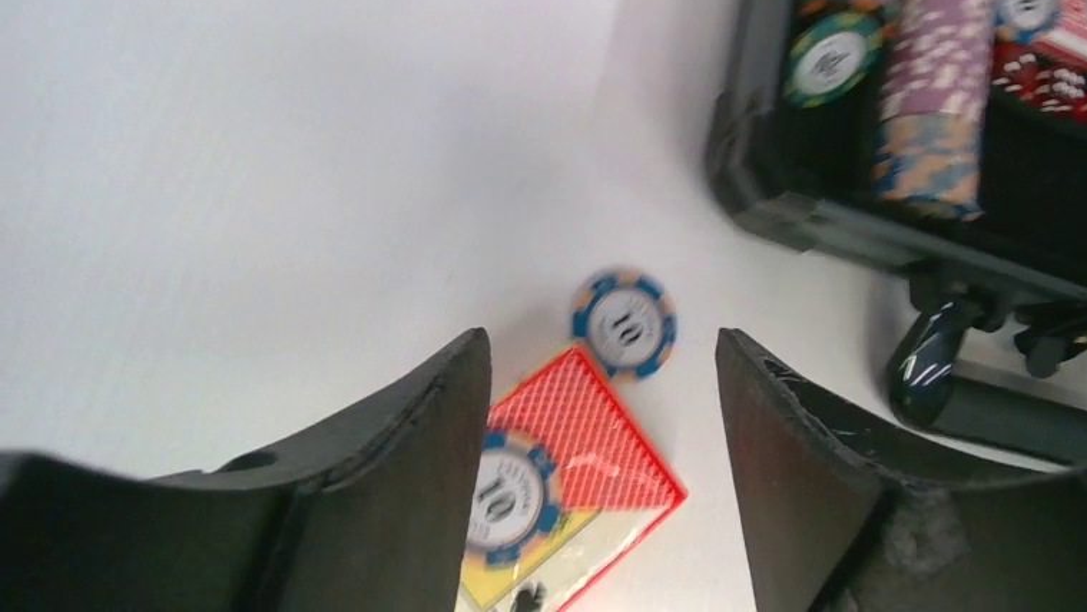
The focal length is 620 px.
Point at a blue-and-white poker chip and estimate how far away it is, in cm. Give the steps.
Location: (622, 307)
Opposite edges: (590, 280), (662, 363)
Span in pixels = √((662 - 590)² + (363 - 280)²) = 110 px
True span ≈ 4.1 cm
Depth = focal length × true span / span in pixels = 620 × 4.1 / 110 = 23.1 cm
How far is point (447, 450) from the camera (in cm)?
10.6
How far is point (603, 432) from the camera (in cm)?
20.0
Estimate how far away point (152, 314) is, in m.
0.188
